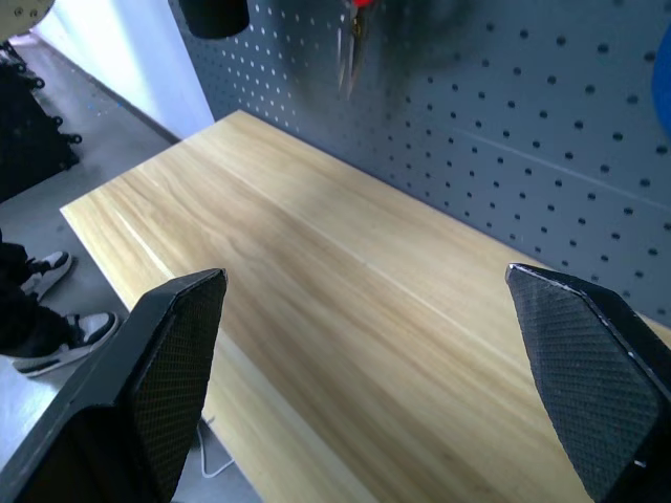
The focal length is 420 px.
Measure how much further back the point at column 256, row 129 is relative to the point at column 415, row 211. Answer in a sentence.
It's 16.2 cm deeper.
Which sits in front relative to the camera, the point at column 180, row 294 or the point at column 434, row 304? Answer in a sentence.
The point at column 180, row 294 is the nearer one.
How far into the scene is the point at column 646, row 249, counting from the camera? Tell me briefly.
Somewhere near 30.2 cm.
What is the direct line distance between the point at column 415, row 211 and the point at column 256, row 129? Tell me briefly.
Straight line: 28.8 cm.
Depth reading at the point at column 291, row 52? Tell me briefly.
47.6 cm, roughly.
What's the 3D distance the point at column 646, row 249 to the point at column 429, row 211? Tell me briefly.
Estimated: 19.0 cm.
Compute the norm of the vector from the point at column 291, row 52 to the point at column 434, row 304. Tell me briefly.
Straight line: 32.8 cm.
